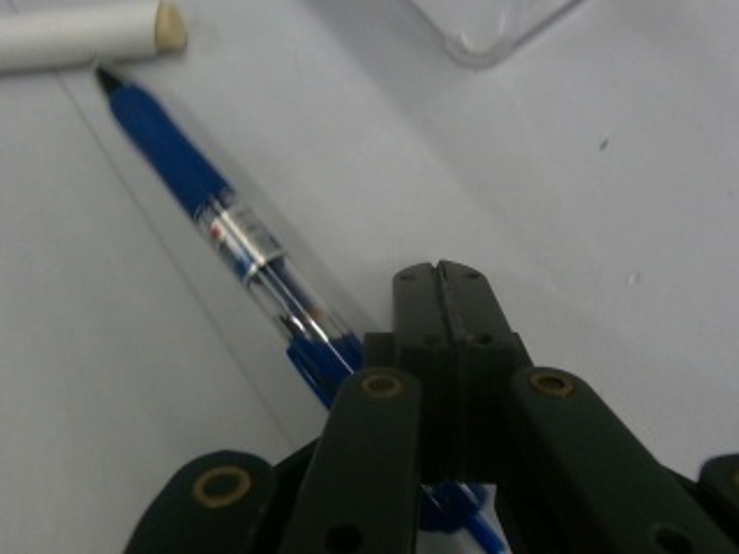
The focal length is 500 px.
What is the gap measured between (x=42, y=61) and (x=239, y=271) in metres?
0.09

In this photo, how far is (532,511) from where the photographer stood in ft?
0.21

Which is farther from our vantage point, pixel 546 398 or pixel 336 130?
pixel 336 130

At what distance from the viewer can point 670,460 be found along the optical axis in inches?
3.86

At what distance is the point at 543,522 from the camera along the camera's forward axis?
6.1cm

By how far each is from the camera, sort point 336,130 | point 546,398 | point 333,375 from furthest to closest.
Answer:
point 336,130, point 333,375, point 546,398

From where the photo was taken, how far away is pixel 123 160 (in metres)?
0.13

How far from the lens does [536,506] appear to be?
6.3 centimetres

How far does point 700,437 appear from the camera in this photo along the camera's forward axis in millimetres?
98

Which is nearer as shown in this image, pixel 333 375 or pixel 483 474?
pixel 483 474

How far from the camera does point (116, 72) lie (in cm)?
13.2

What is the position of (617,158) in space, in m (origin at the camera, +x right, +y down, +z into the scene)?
(0.057, -0.027, 0.112)

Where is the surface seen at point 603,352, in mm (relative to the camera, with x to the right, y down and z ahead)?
(49, 16, 104)

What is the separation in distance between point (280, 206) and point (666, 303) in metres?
0.09

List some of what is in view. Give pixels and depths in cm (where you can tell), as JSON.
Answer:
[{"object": "clear divided box", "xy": [490, 26]}, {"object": "white stick", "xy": [26, 42], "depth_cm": 13.7}, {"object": "blue pen", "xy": [192, 188], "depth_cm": 11.4}]

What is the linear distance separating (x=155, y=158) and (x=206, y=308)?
38 millimetres

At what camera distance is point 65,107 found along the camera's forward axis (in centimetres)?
13.2

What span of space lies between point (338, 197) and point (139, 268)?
0.05 meters
